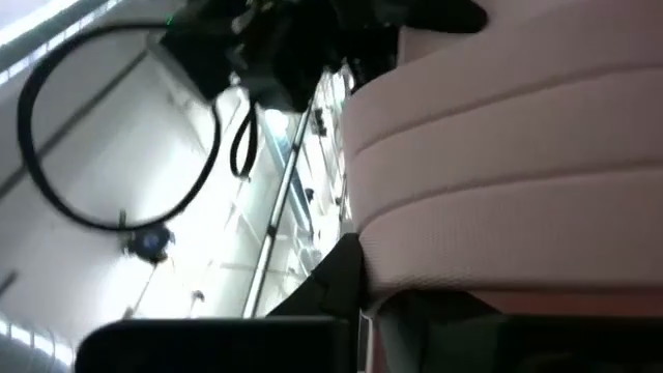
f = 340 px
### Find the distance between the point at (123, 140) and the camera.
251.1 cm

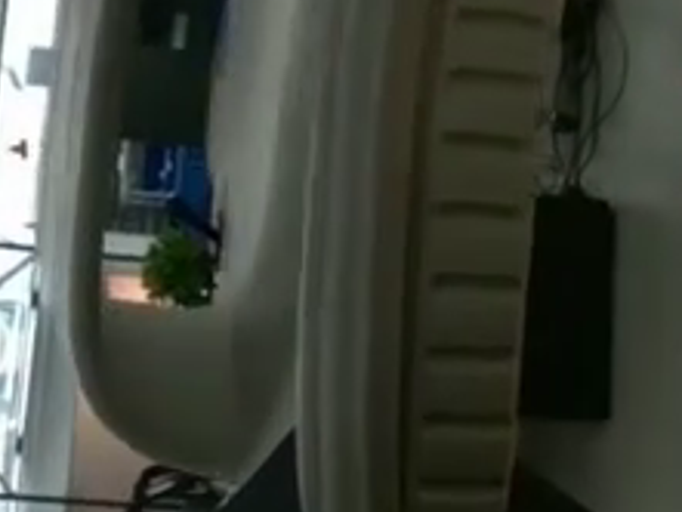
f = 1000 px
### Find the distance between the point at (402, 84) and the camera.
7.6 cm

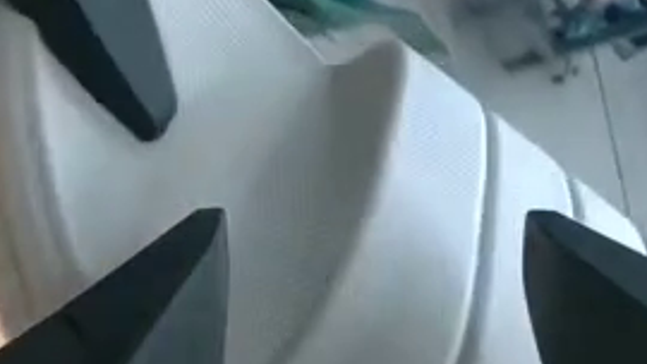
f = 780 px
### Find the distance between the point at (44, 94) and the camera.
11.2 cm

